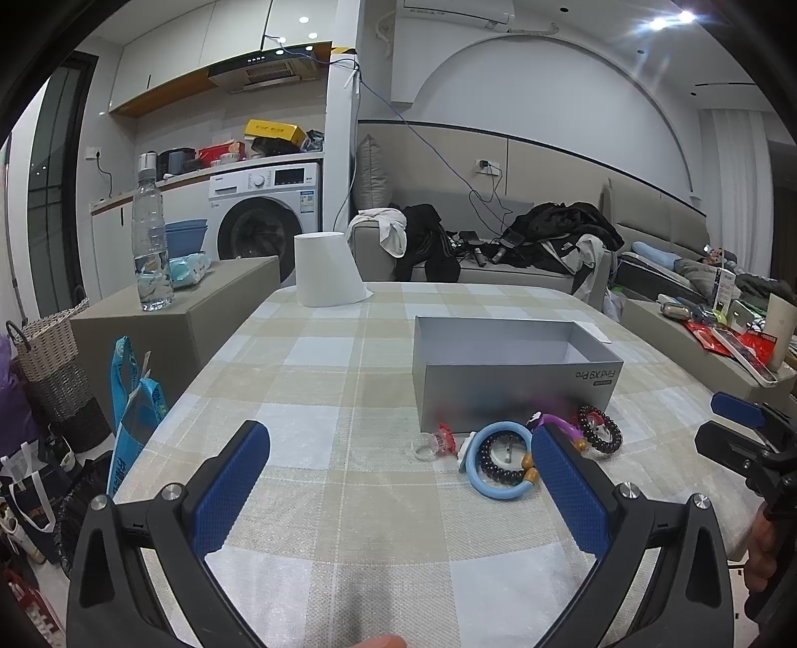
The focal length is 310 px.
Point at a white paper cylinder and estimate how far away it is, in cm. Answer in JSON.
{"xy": [328, 275], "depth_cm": 49.2}
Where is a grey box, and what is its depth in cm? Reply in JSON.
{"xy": [477, 372], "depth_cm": 21.4}
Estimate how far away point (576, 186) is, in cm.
180.5
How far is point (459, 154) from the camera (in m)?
1.73
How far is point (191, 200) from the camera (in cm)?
127.2
